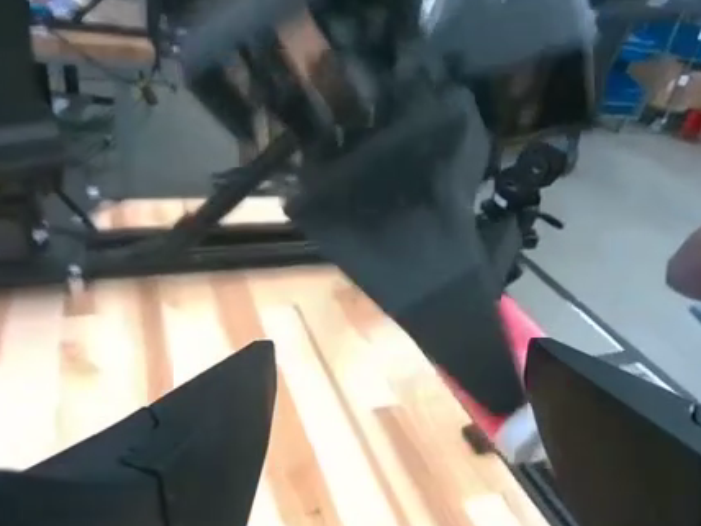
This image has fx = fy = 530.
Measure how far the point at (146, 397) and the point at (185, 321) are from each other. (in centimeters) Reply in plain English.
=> The segment joining the point at (146, 397) and the point at (185, 321) has a length of 10.5 centimetres.
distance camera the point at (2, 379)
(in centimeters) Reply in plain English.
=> The point at (2, 379) lies at roughly 42.4 centimetres from the camera.
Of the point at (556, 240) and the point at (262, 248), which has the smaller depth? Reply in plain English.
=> From the camera's viewpoint, the closer of the point at (556, 240) and the point at (262, 248) is the point at (262, 248).
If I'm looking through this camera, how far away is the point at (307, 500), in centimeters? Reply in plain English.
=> In camera coordinates, the point at (307, 500) has a depth of 36.8 centimetres.
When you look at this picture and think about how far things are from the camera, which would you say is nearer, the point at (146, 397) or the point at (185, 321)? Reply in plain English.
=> Of the point at (146, 397) and the point at (185, 321), the one in front from the camera's view is the point at (146, 397).
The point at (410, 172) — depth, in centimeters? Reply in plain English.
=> The picture puts the point at (410, 172) at a depth of 14.6 centimetres.
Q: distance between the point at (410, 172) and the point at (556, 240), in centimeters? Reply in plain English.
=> A string stretched from the point at (410, 172) to the point at (556, 240) would measure 305.2 centimetres.
